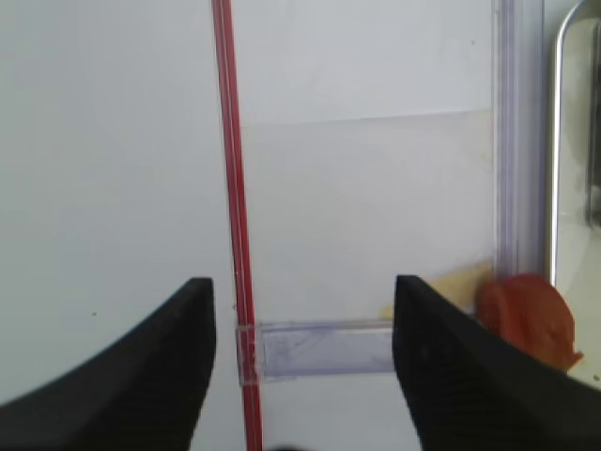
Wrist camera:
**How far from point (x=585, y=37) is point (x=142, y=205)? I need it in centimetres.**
28.1

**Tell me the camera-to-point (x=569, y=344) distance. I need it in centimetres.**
23.6

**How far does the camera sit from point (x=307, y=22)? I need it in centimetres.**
27.0

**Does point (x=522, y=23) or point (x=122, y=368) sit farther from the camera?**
point (x=522, y=23)

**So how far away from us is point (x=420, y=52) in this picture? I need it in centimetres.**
27.0

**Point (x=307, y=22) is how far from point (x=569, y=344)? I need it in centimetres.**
22.4

